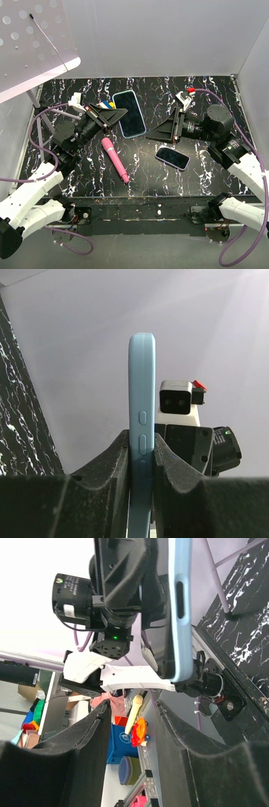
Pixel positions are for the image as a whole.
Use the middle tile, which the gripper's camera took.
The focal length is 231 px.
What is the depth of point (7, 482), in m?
0.03
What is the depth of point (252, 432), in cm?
73.6
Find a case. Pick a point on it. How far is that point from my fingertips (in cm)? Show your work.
Where the fingertips would meet: pixel (140, 437), depth ≈ 14.9 cm
Case: pixel (140, 402), depth ≈ 10.6 cm
Forward = object depth - fingertip depth = 10.6 - 14.9 = -4.3 cm
Right of the fingertips ≈ 0.0 cm
Down from the fingertips ≈ -2.1 cm
Distance = √(forward² + right² + down²) = √((-4.3)² + 0.0² + (-2.1)²) = 4.8 cm
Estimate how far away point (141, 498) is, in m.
0.12
